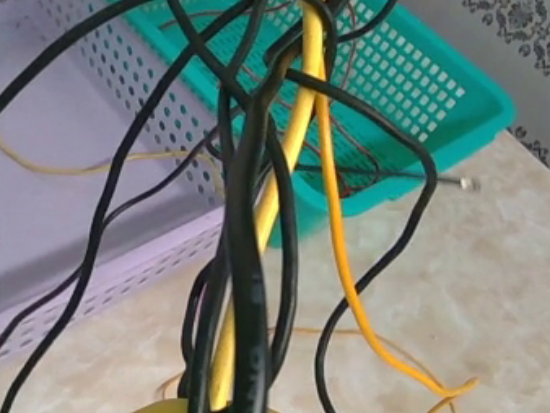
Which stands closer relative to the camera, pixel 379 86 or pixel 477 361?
pixel 477 361

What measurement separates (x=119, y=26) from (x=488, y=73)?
1.641 feet

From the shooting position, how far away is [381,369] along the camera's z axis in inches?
18.88

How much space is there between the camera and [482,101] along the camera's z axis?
1.888 ft

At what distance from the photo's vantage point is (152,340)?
0.429 m

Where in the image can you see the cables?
[254,231]

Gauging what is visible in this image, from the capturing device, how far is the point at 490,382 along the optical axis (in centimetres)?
50.6

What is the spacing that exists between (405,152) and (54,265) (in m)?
0.357

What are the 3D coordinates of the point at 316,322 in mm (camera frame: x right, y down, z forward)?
(30, 87, 485)

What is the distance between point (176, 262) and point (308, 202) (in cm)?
10.3

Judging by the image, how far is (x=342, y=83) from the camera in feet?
2.132

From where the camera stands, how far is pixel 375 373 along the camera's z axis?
1.561ft

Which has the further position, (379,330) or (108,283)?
(379,330)

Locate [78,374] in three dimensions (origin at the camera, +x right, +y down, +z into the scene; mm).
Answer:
(-125, 107, 396)

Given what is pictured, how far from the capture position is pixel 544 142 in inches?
31.20

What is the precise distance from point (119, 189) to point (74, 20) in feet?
0.547

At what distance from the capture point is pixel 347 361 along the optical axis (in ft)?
1.553

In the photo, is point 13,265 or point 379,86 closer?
point 13,265
